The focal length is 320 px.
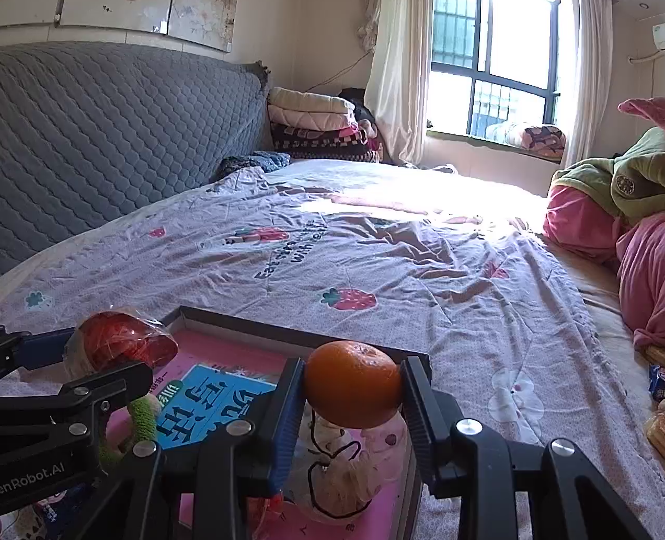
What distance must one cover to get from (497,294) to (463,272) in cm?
8.0

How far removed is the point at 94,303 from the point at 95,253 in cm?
22.3

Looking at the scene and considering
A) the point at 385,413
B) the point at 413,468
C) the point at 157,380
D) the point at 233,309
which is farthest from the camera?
the point at 233,309

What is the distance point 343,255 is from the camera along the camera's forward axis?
22.29 inches

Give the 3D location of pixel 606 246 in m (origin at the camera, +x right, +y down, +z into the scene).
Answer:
(0.661, -0.066, 0.570)

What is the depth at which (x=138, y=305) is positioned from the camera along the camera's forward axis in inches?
15.46

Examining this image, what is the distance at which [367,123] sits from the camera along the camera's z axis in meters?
2.01

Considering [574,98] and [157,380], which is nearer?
[157,380]

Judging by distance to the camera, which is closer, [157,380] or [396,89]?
[157,380]

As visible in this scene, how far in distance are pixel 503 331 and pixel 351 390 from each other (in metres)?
0.36

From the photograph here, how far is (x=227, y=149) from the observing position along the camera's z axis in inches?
53.25

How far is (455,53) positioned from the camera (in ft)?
8.74

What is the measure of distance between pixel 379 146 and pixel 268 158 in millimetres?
1142

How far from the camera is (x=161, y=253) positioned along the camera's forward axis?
21.40 inches

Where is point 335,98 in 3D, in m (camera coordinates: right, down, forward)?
(0.006, -1.021, 1.721)

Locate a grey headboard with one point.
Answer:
[71,138]

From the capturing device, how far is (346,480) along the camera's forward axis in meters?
0.18

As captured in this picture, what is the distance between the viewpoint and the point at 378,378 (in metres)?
0.10
